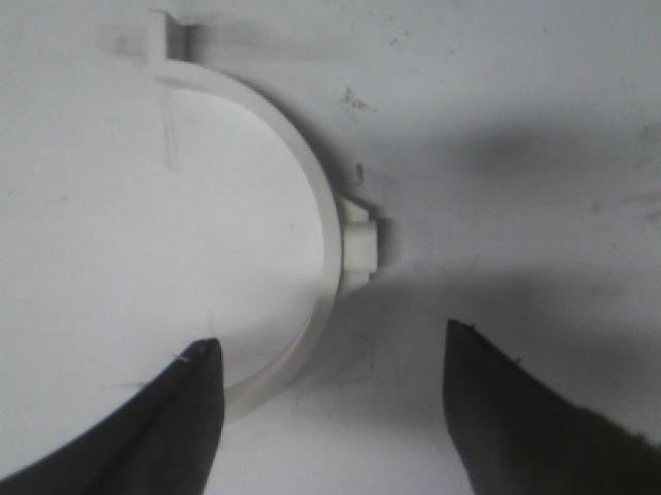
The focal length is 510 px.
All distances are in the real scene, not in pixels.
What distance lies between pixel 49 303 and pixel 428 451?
5.89 inches

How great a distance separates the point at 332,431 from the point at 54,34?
0.175m

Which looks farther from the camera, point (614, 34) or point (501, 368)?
point (614, 34)

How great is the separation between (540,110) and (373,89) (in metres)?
0.059

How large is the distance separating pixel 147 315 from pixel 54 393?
0.046m

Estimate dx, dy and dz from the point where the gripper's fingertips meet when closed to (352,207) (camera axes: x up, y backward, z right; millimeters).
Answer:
(42, -62, 6)

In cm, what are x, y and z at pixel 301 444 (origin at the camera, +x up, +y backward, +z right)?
(-7.8, -18.9, -1.0)

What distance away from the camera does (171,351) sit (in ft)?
0.618

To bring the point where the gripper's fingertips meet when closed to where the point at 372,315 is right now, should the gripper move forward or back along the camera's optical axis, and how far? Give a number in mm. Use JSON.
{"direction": "forward", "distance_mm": 69}

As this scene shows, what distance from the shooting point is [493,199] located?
18.2 centimetres

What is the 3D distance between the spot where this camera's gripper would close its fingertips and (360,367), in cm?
7.3

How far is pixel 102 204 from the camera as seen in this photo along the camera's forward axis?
186 mm

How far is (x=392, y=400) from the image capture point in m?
0.187

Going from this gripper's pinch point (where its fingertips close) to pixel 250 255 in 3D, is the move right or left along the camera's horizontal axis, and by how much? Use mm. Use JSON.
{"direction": "left", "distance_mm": 31}

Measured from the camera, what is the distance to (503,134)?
18.0 cm

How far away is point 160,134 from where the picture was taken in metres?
0.184

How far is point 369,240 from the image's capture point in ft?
0.581

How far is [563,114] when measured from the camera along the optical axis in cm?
17.9

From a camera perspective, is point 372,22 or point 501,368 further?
point 372,22

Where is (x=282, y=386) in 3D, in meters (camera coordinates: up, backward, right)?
(-0.055, -0.187, -0.017)

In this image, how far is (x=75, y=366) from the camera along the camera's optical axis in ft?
0.624

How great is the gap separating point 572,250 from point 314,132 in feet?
0.331

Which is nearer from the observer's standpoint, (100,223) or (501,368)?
(501,368)

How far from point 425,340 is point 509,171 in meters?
0.068

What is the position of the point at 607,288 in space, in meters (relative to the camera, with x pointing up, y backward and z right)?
(-0.019, -0.182, 0.100)
